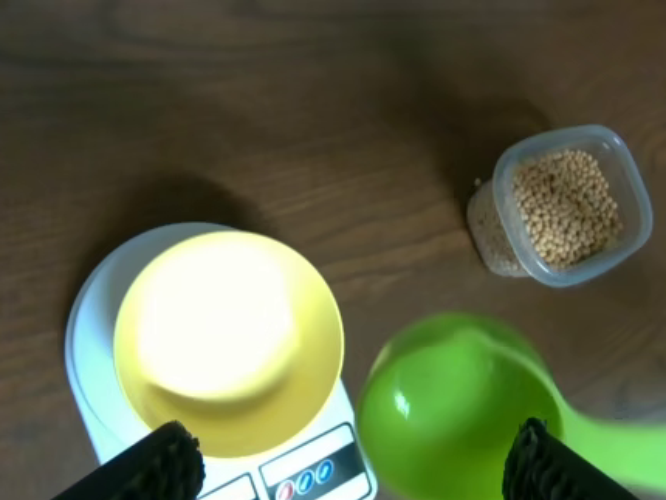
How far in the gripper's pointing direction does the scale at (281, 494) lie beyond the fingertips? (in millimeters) Around 156 millimeters forward.
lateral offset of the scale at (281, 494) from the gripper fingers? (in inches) Approximately 1.9 inches to the left.
